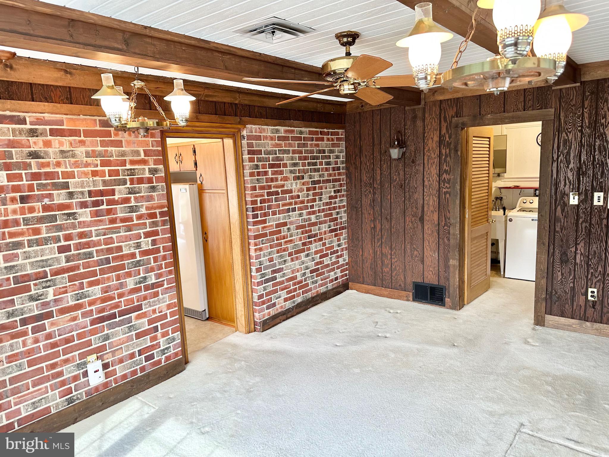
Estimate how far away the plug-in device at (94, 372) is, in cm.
304.6
